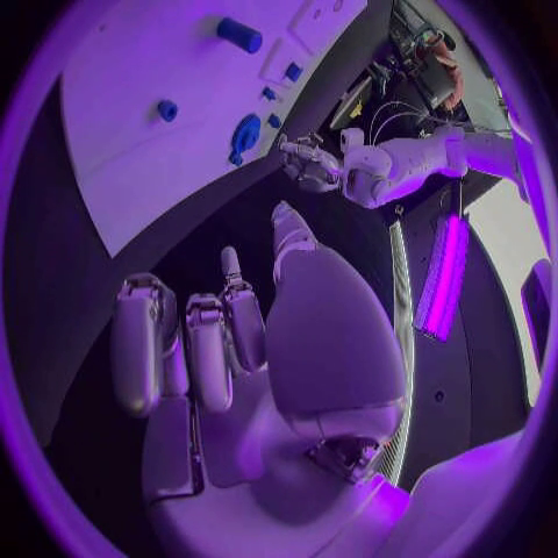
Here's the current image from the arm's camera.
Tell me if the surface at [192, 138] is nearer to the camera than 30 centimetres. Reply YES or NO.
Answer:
YES
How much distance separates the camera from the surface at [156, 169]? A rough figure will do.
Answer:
13 centimetres
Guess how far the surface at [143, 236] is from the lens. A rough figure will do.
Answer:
18 centimetres
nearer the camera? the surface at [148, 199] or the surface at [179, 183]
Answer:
the surface at [148, 199]
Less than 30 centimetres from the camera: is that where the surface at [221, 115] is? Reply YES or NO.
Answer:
YES
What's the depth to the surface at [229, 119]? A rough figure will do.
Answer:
17 centimetres
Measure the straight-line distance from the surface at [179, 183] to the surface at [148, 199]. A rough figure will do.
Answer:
5 centimetres
